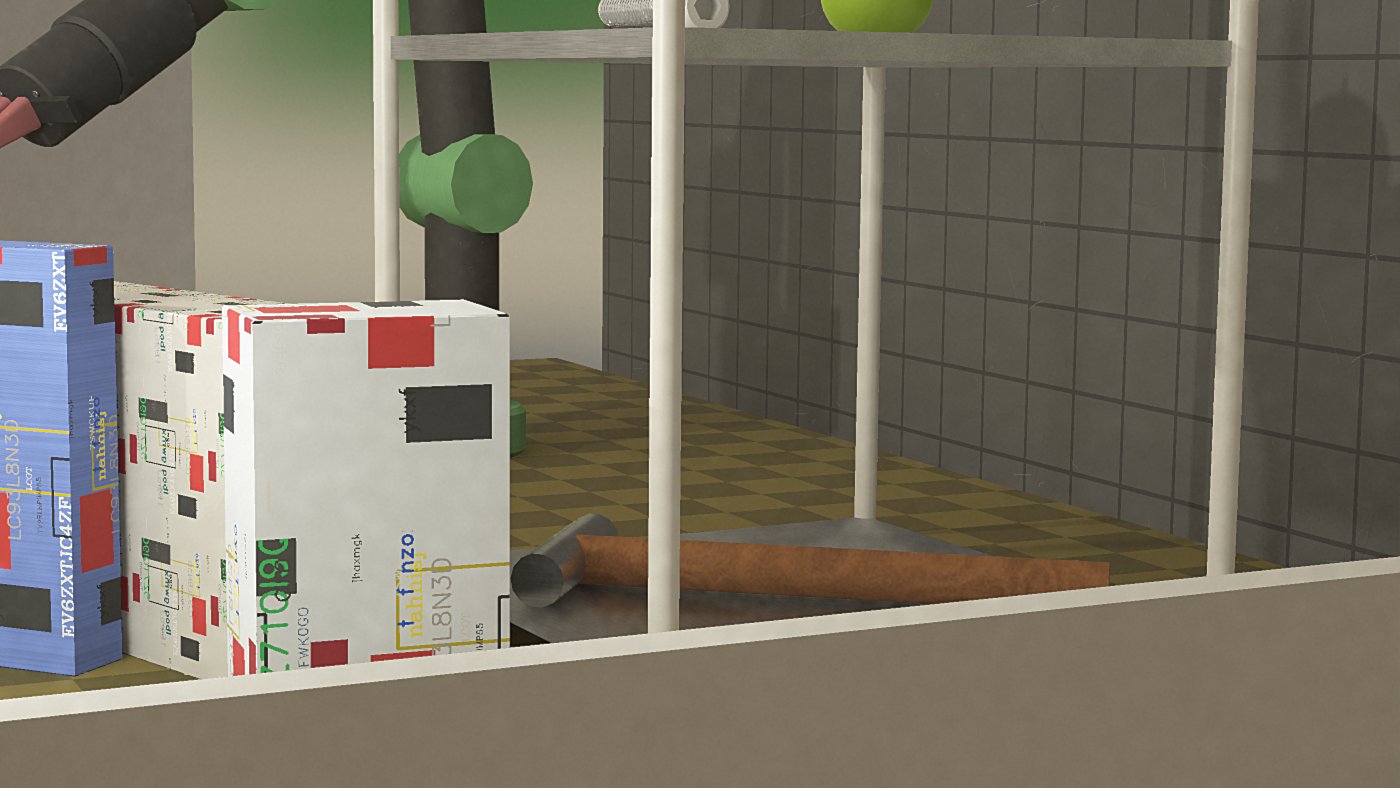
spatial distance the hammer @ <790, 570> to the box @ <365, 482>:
11.9 in
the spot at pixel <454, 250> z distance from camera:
64.2 in
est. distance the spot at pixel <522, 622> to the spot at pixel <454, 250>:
22.7 in
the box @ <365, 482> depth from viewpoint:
35.7 in
